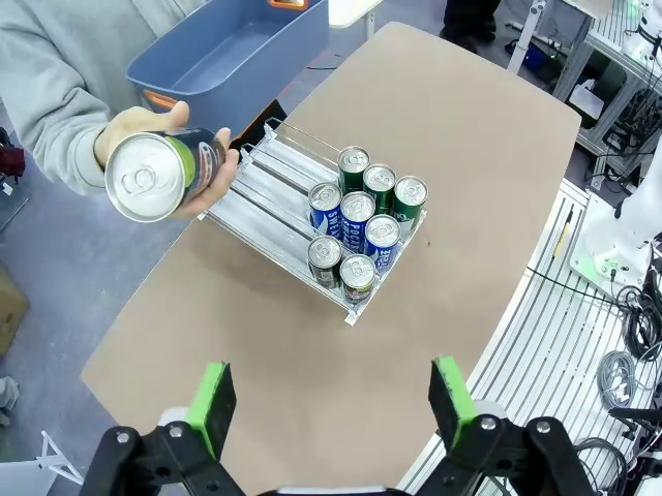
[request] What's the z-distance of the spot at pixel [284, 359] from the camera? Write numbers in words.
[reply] Sixty-one centimetres
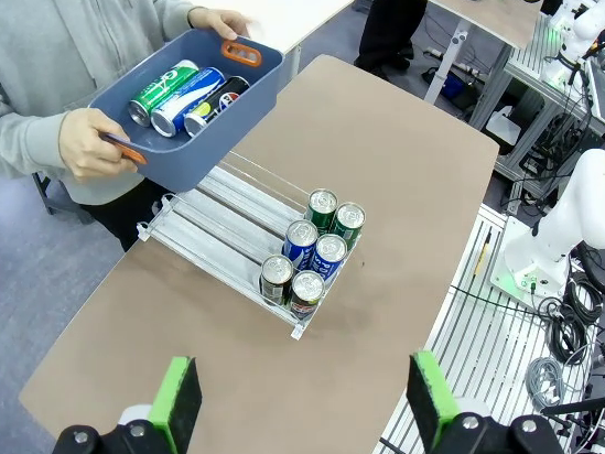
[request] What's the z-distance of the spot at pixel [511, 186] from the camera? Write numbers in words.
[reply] Two hundred sixteen centimetres
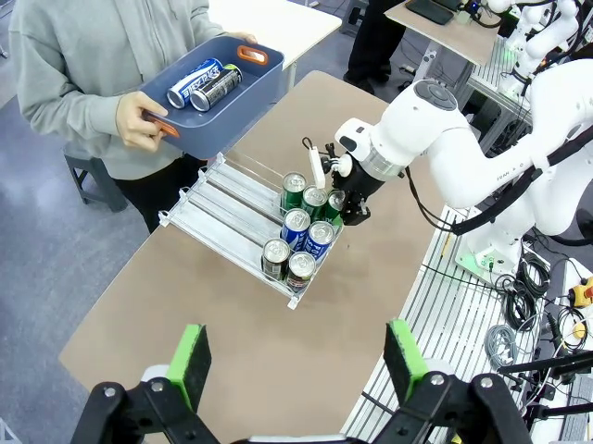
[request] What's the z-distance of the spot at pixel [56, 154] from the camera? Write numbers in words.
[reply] One hundred eighty-five centimetres
